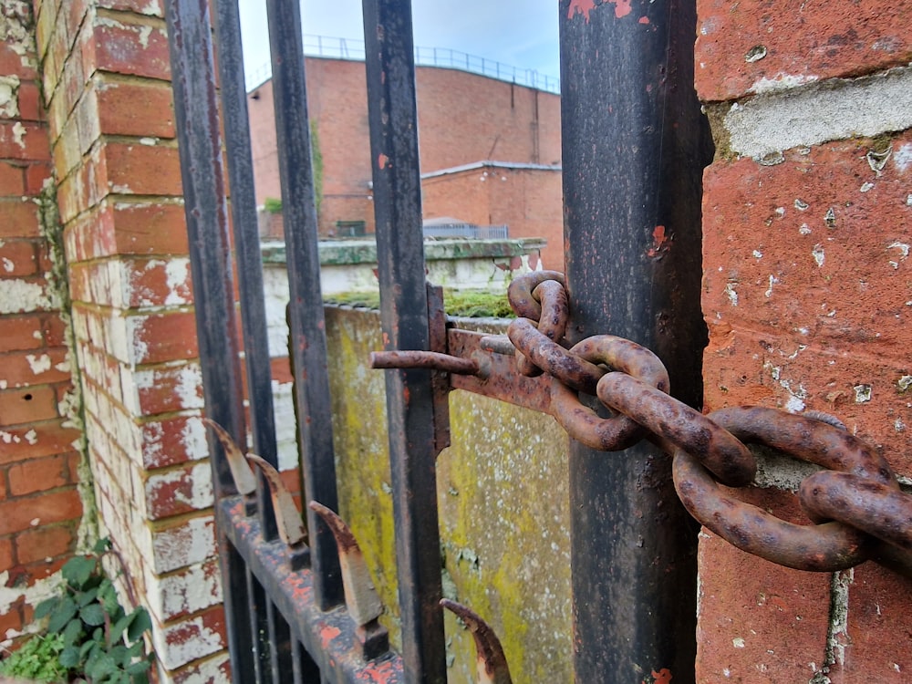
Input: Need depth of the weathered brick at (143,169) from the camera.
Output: 41.9 inches
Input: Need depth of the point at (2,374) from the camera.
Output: 46.7 inches
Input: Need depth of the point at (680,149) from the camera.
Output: 30.1 inches
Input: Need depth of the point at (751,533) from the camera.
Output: 28.9 inches
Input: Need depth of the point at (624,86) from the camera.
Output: 30.1 inches
